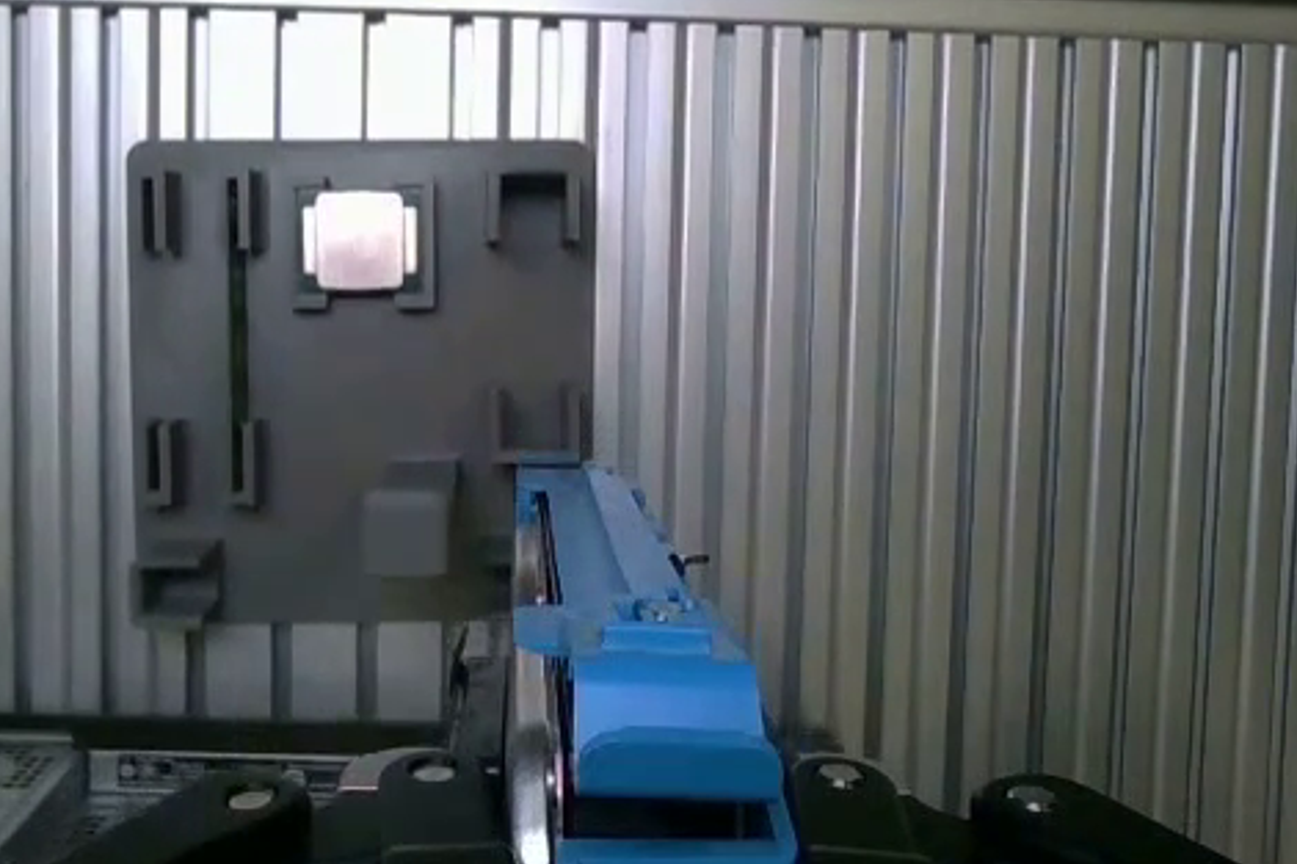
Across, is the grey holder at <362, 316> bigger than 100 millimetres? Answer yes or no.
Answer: yes
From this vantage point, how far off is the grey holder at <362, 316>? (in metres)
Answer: Looks like 0.48 metres.
